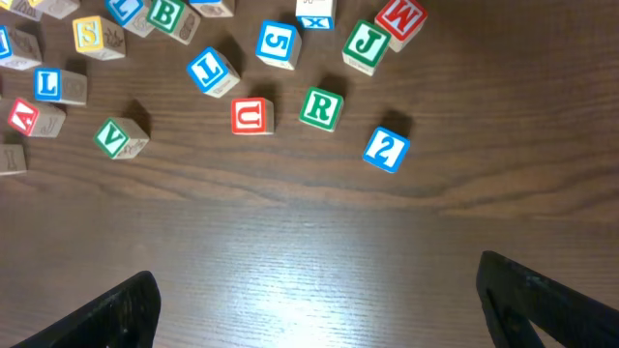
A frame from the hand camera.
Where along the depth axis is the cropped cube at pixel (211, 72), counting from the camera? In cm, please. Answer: Looks like 27.4 centimeters.
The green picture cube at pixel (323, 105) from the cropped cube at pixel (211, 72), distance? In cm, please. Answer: roughly 10.3 centimeters
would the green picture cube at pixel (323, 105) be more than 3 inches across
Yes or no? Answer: no
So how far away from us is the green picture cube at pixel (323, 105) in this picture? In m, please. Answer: Looks like 0.260 meters.
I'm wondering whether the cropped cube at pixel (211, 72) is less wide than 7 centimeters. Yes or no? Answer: yes
